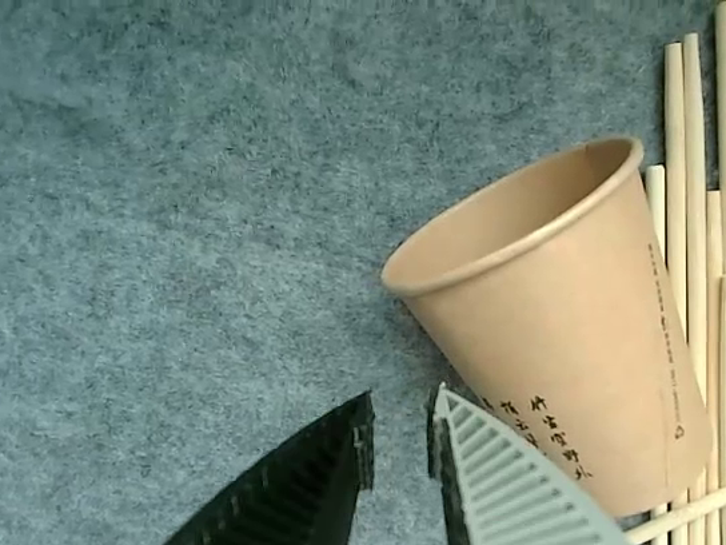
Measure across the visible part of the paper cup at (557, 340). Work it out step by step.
True size ≈ 5.8 cm
Edge pixels: (454, 366), (677, 312)
Apparent size = √((677 − 454)² + (366 − 312)²) = 229 px
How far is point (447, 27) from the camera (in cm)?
18.1
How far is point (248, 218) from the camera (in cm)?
20.0
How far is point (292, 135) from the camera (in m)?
0.19
